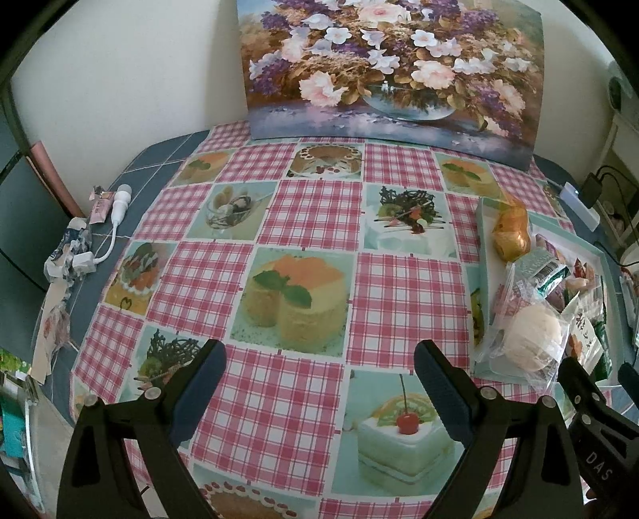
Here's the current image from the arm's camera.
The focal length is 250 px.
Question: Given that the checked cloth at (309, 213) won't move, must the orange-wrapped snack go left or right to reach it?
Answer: left

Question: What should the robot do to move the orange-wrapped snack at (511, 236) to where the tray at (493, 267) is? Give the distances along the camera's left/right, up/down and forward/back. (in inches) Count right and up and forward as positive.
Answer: (-0.3, -1.3, 1.1)

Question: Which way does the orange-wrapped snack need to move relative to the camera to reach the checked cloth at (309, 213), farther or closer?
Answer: farther

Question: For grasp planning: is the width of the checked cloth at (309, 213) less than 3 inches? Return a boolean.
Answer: false

